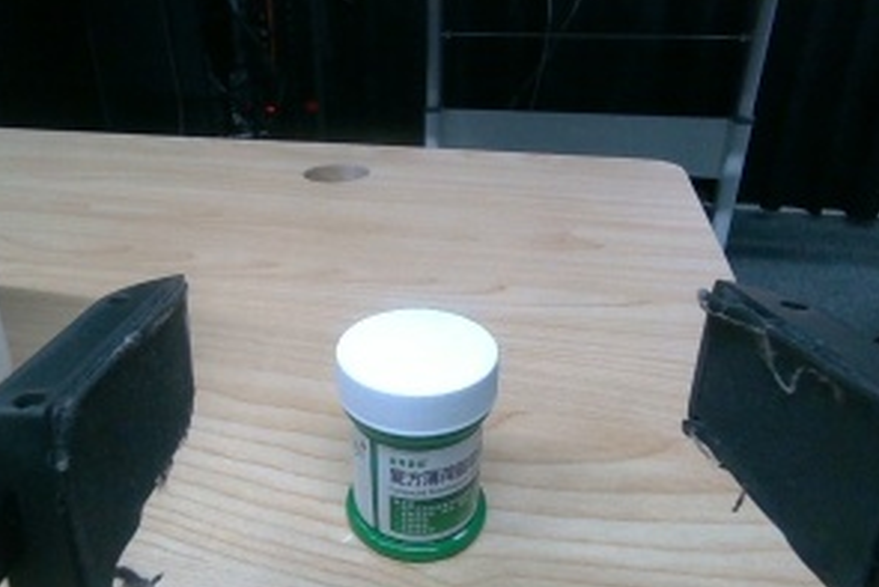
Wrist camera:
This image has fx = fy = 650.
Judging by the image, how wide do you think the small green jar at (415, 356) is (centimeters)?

3.1cm.

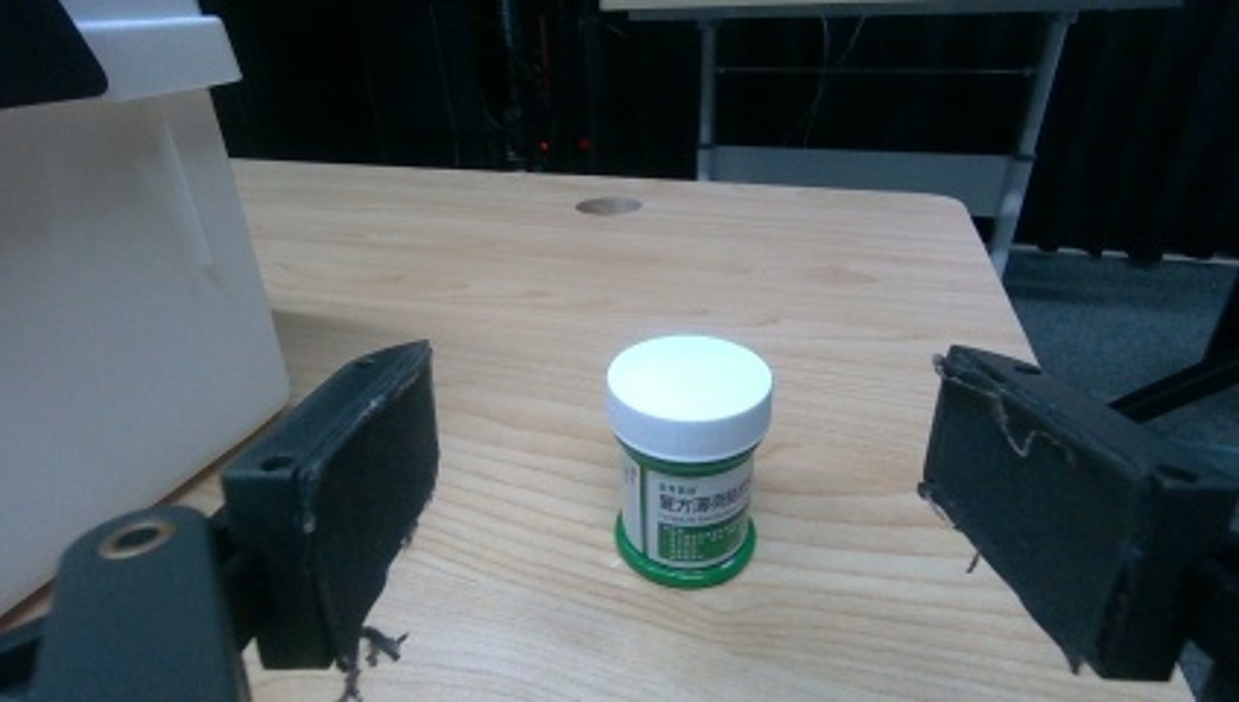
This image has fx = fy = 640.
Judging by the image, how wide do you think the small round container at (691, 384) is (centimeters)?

3.1cm.

